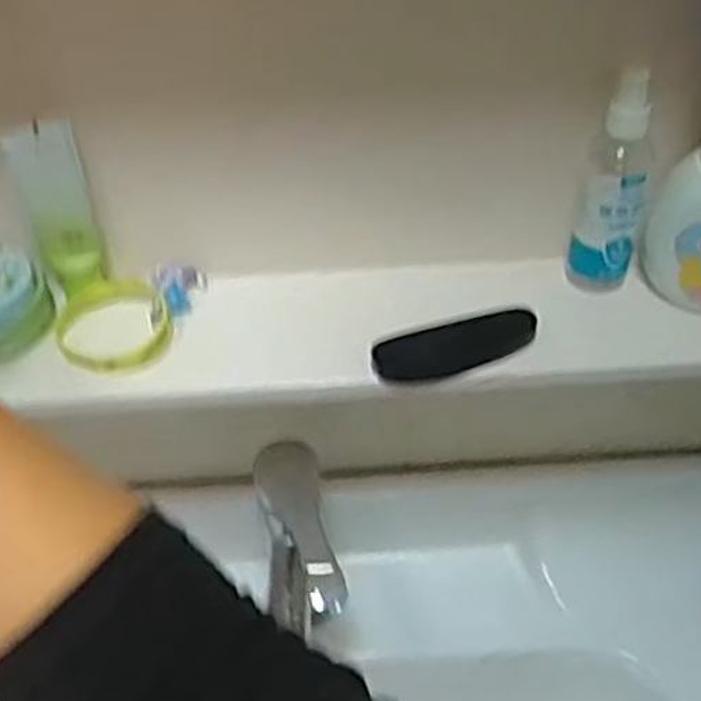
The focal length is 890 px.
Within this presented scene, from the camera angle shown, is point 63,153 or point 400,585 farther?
point 400,585

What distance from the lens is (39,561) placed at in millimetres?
280

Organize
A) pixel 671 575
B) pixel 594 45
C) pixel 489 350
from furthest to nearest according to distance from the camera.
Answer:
pixel 671 575 > pixel 489 350 > pixel 594 45

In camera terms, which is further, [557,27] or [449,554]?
[449,554]

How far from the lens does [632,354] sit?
0.539 m

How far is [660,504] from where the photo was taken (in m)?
0.741

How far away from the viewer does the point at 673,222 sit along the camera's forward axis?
19.65 inches

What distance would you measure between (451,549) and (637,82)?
1.413ft

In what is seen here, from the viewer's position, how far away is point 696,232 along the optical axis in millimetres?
488

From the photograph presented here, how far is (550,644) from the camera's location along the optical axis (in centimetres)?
72.8

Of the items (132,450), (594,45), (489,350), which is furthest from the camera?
(132,450)

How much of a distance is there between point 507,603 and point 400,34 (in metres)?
0.457

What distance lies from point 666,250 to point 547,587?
0.336 meters

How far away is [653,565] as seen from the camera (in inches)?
29.35

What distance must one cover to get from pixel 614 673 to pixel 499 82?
0.435 meters

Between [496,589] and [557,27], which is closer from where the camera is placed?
[557,27]

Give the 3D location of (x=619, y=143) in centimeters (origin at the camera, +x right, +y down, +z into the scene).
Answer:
(14.7, -11.3, 48.1)

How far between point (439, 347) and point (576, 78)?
167mm

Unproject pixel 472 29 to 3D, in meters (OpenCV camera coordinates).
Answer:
(0.074, -0.194, 0.533)

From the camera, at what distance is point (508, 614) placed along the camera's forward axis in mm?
737

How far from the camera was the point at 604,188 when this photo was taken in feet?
1.623

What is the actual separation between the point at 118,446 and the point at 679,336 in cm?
40.5

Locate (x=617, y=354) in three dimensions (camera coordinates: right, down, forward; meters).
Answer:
(0.164, 0.003, 0.543)
